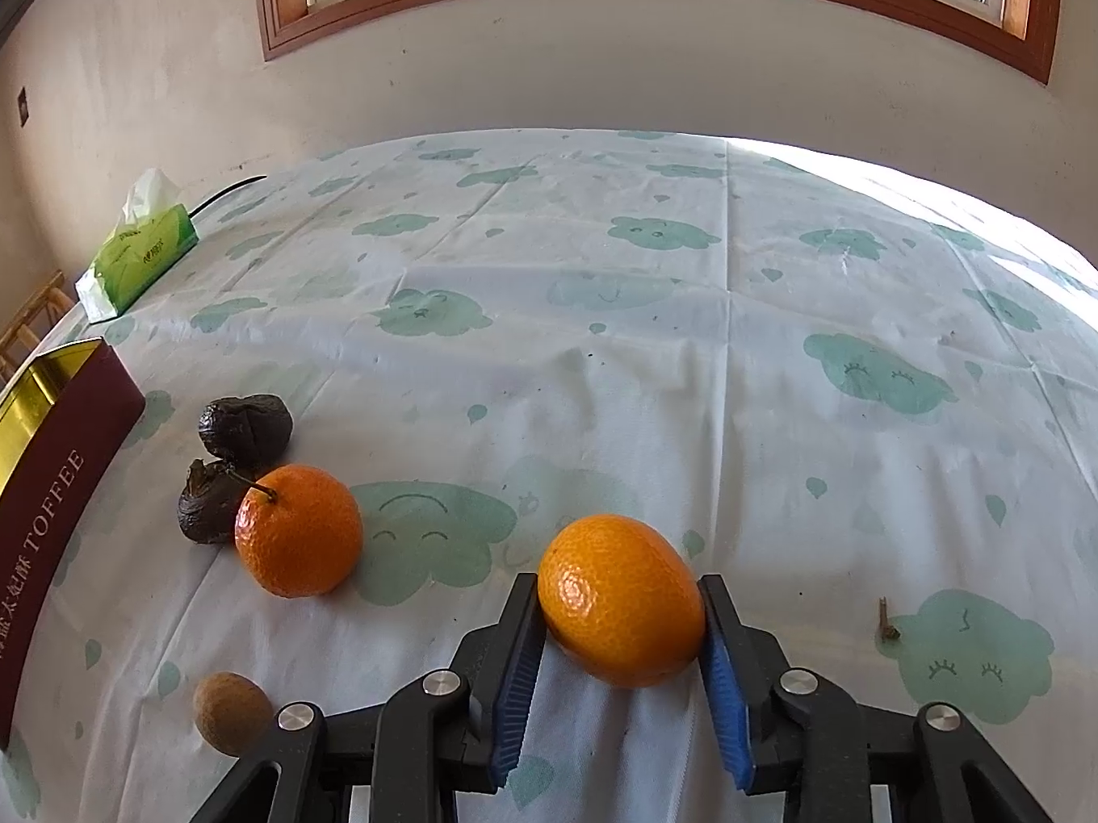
Q: Which arrow key, right or left, moves a cursor on this image from the small orange at column 619, row 596 toward the small brown fruit at column 233, row 712?
A: Left
Q: Should the camera swing right or left to carry the small brown fruit at column 233, row 712 away from the centre of the view?
A: Right
